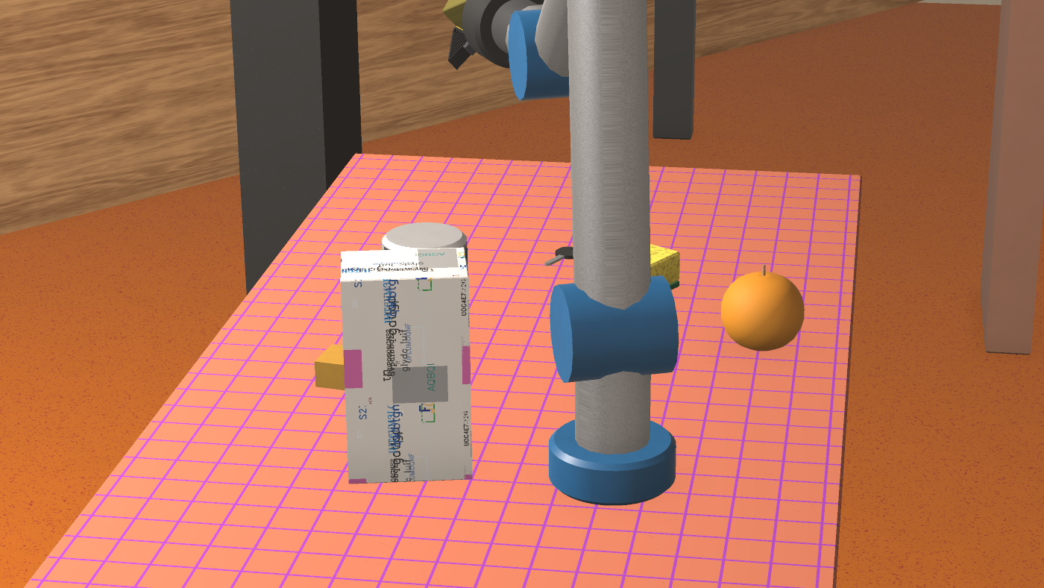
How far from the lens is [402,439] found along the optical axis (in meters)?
1.70

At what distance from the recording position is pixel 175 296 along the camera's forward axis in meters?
4.21

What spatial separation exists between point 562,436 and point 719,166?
3271 mm

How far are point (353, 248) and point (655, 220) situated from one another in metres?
0.32

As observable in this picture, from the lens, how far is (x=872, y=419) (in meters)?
3.66

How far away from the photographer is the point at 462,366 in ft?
5.52

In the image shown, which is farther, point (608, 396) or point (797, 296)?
point (797, 296)

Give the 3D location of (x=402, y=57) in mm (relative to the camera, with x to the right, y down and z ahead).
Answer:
(-277, -548, 5116)

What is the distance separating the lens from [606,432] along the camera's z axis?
167.0 cm

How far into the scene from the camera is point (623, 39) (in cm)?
158.4

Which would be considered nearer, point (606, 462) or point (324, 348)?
point (606, 462)

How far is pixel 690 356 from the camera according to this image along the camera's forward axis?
6.372ft

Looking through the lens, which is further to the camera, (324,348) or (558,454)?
(324,348)

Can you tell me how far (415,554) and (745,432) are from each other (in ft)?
1.08

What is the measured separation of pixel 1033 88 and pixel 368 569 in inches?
95.52

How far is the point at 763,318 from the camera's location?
191.3 centimetres

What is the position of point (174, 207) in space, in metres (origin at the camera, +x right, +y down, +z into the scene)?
(-0.738, -0.183, 4.692)
